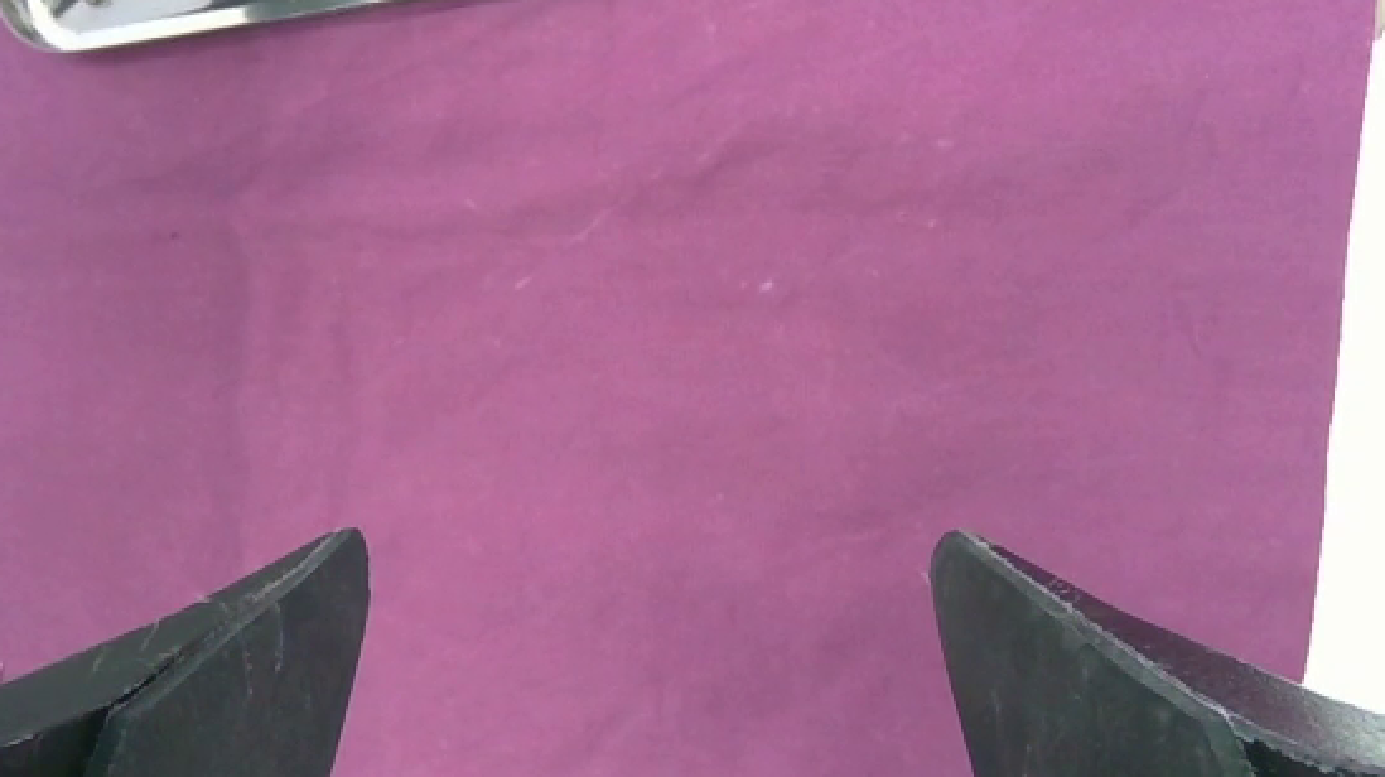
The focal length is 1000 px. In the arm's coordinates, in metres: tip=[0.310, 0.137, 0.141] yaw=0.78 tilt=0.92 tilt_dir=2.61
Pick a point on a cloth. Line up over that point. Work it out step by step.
Cloth: at (780, 245)
Going straight down, the gripper lands at: (805, 503)
Error right in the image ~ -0.006 m
Error up in the image ~ 0.069 m
Image right, in the arm's axes = (cos(yaw), sin(yaw)) = (cos(0.78), sin(0.78)) = (0.711, 0.703)
Image up, in the arm's axes = (-sin(yaw), cos(yaw)) = (-0.703, 0.711)
Move = error right * image right + error up * image up = -0.006 * (0.711, 0.703) + 0.069 * (-0.703, 0.711) = (-0.053, 0.045) m
New position = tip + move = (0.310, 0.137) + (-0.053, 0.045) = (0.257, 0.182) m
Distance to move = sqrt((-0.053)**2 + 0.045**2) = 0.070 m
Lined up before moving (within 0.02 m)? 0.070 >= 0.02, so no
